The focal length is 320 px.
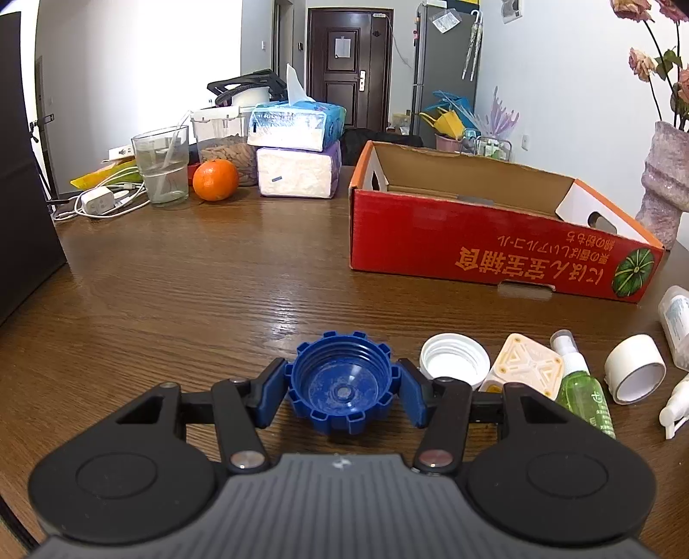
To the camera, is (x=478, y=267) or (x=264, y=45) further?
(x=264, y=45)

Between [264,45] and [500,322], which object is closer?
[500,322]

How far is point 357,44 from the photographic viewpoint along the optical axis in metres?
3.541

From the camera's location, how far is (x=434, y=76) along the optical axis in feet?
7.754

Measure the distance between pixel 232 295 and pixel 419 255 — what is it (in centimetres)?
14.8

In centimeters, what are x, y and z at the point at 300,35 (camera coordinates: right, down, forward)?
(-57.4, -319.9, 330.8)

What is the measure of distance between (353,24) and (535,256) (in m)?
4.664

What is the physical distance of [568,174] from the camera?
1.116m

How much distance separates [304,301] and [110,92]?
3481 millimetres

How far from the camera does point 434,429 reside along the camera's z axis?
7.1cm

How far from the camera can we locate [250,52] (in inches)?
84.87

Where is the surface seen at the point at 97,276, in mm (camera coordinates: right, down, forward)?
(-243, -4, 250)

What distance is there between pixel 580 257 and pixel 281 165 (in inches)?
13.64

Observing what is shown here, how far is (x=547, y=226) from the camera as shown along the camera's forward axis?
0.215 m

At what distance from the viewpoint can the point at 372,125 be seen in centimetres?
419.2

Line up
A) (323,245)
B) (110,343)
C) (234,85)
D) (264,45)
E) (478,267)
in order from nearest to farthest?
1. (110,343)
2. (478,267)
3. (323,245)
4. (234,85)
5. (264,45)

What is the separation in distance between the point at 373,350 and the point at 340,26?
477.7cm

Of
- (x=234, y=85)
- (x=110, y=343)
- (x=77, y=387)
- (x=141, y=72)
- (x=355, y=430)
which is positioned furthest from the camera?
(x=141, y=72)

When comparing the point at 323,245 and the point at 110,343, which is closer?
the point at 110,343

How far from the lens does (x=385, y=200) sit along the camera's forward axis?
226 millimetres

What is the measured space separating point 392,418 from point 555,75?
68.86 inches

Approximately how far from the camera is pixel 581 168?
1.013m

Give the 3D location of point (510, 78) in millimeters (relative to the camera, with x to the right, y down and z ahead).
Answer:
(1101, -1345, 1627)
